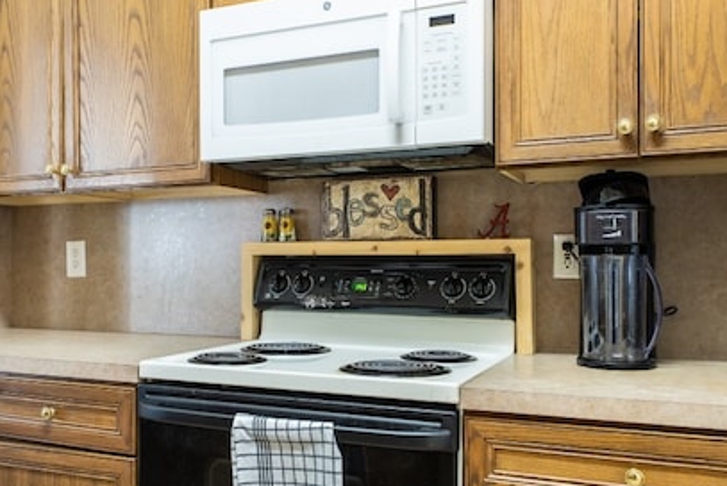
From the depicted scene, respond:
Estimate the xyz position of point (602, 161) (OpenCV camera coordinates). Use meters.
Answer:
(0.52, -0.18, 1.63)

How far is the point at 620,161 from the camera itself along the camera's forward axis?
1.63m

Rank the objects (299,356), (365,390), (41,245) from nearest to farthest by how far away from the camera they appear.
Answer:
1. (365,390)
2. (299,356)
3. (41,245)

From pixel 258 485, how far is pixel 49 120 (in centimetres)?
132

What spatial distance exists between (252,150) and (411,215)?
483 millimetres

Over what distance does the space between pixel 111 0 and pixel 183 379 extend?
115 cm

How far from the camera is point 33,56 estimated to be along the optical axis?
2152 mm

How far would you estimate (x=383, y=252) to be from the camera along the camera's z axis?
6.53 feet

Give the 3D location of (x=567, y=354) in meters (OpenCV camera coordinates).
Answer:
(0.51, 0.28, 1.88)

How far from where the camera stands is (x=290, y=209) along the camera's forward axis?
2.19 metres

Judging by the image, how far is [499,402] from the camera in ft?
4.46

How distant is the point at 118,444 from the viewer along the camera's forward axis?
1660mm

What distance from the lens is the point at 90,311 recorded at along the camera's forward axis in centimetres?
246

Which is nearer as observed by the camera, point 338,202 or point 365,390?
point 365,390

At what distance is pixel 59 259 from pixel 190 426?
1235 mm

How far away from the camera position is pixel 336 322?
6.75ft

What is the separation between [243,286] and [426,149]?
736mm

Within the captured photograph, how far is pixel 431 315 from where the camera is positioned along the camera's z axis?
1.94 m

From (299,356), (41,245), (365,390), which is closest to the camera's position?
(365,390)

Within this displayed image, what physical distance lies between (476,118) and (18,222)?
5.88 feet

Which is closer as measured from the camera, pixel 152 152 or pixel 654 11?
pixel 654 11

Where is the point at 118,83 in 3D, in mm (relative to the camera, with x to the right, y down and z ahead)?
(-700, -456, 2040)

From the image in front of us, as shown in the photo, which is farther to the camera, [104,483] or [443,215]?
[443,215]
